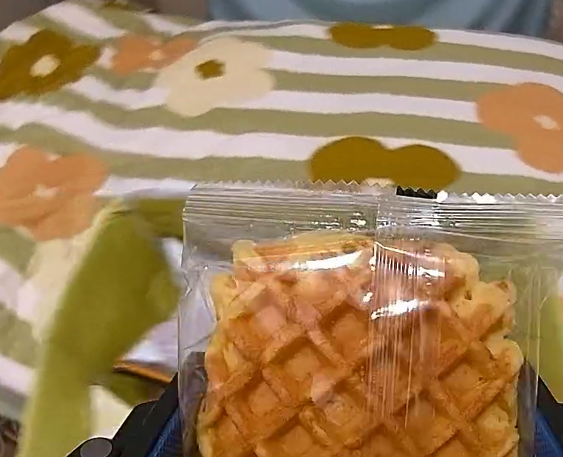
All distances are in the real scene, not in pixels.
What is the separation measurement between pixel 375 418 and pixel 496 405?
0.027 m

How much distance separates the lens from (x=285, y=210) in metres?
0.105

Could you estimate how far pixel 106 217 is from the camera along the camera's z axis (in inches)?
12.31

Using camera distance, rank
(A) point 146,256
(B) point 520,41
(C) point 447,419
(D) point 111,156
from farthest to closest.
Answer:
(B) point 520,41
(D) point 111,156
(A) point 146,256
(C) point 447,419

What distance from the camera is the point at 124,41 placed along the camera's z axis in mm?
1126

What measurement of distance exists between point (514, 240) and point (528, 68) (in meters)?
1.054

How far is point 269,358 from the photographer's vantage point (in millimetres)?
91

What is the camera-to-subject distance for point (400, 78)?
92.3cm

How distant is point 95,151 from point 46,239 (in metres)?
0.224

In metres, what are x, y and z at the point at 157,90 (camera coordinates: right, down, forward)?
(-0.290, -0.312, 0.975)

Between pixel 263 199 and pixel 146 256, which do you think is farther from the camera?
pixel 146 256

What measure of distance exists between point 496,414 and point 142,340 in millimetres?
270

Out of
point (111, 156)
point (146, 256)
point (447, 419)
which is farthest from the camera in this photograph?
point (111, 156)

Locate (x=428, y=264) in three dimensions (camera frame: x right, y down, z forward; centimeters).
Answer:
(3.2, 0.8, 9.4)

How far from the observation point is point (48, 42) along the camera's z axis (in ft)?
3.427

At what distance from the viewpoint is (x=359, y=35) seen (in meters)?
1.046

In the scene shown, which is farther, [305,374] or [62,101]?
[62,101]

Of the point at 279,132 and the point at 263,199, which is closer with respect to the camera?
the point at 263,199

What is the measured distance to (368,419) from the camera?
0.279 feet

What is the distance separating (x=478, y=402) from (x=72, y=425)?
0.259 meters

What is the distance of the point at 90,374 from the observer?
28.3cm

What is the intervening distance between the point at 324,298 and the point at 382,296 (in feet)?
0.040

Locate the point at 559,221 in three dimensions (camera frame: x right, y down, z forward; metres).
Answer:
(0.069, -0.002, 0.097)
